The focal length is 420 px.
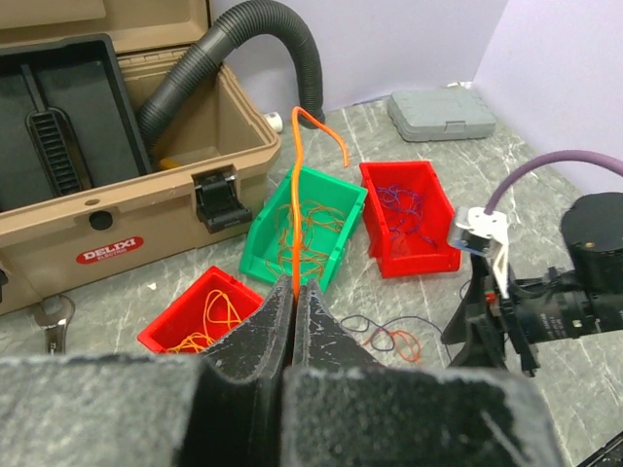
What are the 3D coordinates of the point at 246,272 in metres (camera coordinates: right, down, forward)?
(-0.086, 0.053, 0.565)

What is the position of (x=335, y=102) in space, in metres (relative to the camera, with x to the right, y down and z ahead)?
(0.050, -0.269, 0.865)

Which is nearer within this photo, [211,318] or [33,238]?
[33,238]

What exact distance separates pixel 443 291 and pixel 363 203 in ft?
0.58

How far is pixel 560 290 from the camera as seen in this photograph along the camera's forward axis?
0.35 m

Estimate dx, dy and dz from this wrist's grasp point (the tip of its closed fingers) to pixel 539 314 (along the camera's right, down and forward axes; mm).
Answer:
(197, 51, 202)

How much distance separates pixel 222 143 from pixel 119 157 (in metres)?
0.18

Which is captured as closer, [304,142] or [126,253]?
[126,253]

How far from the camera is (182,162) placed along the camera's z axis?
2.317ft

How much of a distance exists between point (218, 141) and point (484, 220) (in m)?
0.49

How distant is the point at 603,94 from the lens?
749 millimetres

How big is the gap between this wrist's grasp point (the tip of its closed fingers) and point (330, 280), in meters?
0.41

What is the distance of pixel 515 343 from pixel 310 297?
30.9 centimetres

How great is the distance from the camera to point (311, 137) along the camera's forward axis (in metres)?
0.80

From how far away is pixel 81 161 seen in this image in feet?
1.78

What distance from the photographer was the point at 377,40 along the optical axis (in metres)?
0.80

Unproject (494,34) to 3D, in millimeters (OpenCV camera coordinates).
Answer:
(403, -437, 911)

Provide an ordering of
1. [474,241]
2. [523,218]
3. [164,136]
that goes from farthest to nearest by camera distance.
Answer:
1. [523,218]
2. [164,136]
3. [474,241]

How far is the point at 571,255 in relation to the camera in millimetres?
308

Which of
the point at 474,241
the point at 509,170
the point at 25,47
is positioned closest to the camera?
the point at 474,241

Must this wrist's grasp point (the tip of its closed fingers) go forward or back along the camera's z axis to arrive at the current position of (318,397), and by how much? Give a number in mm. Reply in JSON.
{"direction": "back", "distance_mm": 117}

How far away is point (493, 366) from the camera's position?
355mm

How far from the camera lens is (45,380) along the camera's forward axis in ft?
0.11

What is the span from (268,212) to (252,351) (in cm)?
49.4

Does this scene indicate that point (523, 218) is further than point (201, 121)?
Yes

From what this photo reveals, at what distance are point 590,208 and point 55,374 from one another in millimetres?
357

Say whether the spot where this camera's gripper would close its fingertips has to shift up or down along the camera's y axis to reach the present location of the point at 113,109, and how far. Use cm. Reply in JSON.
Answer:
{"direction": "up", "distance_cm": 18.3}
